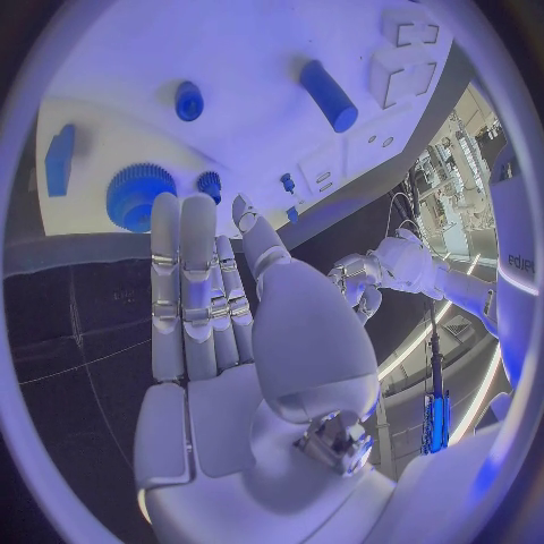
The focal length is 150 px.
The camera sees the surface at (383,343) at a depth of one hundred two centimetres.
The camera is separated from the surface at (387,406) by one hundred ninety centimetres.
